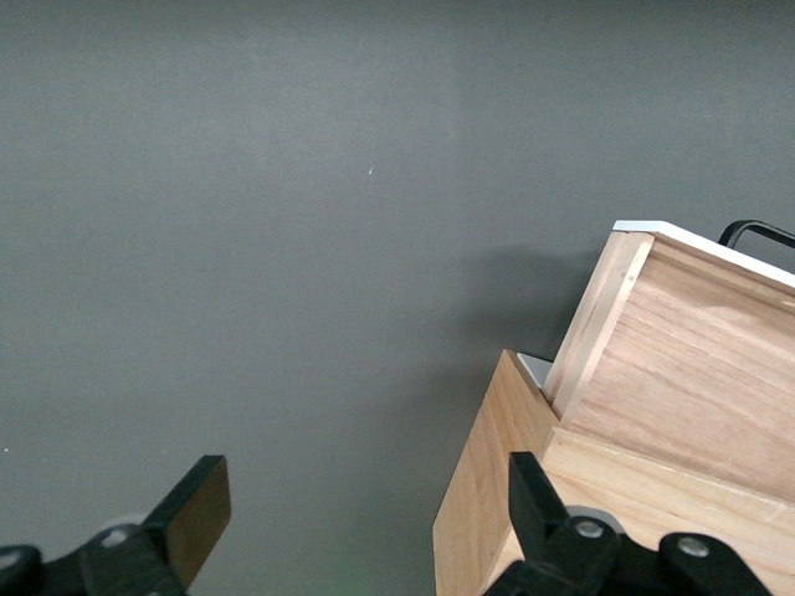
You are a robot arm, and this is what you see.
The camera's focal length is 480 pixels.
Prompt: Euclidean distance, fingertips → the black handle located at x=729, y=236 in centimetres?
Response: 38.2

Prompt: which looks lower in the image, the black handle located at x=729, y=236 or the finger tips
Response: the finger tips

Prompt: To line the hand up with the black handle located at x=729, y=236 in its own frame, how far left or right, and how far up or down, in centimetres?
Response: 28.1 right; 9.7 up

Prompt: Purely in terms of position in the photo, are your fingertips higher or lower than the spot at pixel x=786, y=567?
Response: higher

